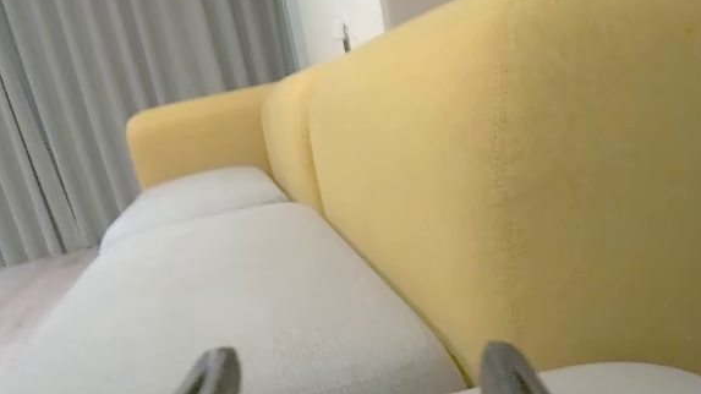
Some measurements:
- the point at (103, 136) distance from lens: 3.484 metres
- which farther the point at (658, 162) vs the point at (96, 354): The point at (96, 354)
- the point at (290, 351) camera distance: 0.613 metres
